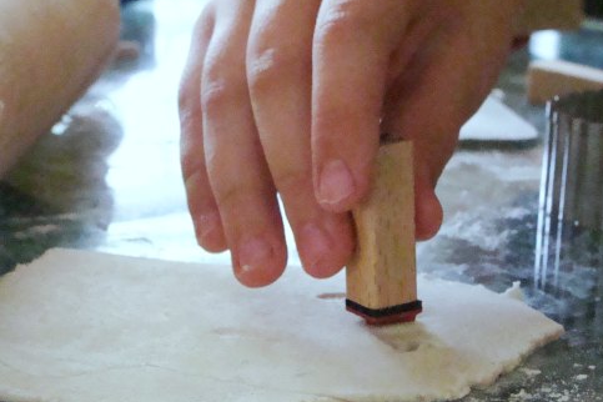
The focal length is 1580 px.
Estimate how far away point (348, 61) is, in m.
0.36
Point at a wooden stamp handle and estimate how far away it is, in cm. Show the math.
Pixel: (386, 242)
Opposite edges: (378, 323), (395, 141)
Apparent size = sqrt((395 - 378)**2 + (323 - 141)**2) = 183 px
Actual size ~ 4.2 cm
Depth = focal length * actual size / apparent size = 1580 * 4.2 / 183 = 36.3 cm
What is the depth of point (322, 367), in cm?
35.2
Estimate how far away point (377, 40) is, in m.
0.37
